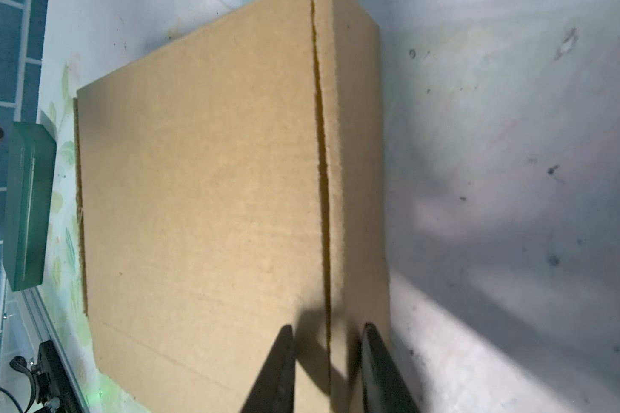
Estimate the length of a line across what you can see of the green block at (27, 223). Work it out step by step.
True size ≈ 20.1 cm
Edge pixels: (24, 289), (34, 123)
Size in pixels = √((34 - 24)² + (289 - 123)²) = 166 px
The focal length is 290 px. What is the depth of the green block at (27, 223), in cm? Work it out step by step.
Distance = focal length · true size / size in pixels = 290 · 20.1 / 166 = 35.1 cm
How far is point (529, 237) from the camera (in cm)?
9.5
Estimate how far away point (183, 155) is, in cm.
12.9
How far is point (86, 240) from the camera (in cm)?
20.0
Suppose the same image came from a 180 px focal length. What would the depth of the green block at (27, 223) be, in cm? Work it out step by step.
Distance = focal length · true size / size in pixels = 180 · 20.1 / 166 = 21.8 cm
